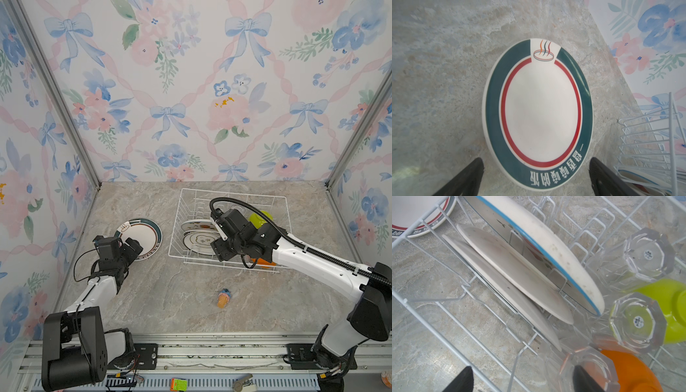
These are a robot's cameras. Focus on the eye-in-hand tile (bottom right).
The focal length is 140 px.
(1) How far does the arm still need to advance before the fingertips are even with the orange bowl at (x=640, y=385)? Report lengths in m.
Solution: 0.050 metres
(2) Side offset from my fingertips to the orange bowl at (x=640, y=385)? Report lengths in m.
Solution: right 0.157 metres
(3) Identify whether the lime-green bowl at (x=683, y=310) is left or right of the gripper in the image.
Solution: right
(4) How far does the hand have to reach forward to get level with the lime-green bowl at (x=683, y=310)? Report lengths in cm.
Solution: 10.6 centimetres
